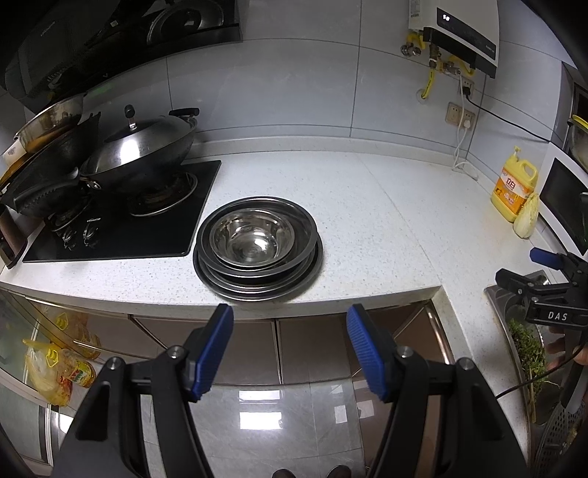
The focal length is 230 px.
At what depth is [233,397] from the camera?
84.1 cm

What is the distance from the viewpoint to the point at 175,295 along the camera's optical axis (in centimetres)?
30.5

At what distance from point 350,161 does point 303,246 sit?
0.450 meters

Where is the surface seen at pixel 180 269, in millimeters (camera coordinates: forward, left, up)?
(341, 184, -37)

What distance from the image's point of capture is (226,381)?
78.0 cm

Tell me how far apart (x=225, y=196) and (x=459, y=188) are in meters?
0.746

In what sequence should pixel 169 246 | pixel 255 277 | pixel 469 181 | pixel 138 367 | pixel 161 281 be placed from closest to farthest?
1. pixel 138 367
2. pixel 255 277
3. pixel 161 281
4. pixel 169 246
5. pixel 469 181

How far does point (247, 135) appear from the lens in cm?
65.9

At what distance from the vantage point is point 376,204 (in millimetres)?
486

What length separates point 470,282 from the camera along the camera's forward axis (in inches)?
12.80

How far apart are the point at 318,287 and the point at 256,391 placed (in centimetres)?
83.1

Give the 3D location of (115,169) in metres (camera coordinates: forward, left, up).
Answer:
(0.307, 0.330, 0.146)

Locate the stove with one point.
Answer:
(121, 224)

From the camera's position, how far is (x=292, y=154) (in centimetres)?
67.4

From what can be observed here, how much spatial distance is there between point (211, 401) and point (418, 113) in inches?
57.92

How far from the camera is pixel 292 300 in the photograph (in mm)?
309

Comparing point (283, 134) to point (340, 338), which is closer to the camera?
point (340, 338)

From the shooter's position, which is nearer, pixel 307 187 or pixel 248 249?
pixel 248 249
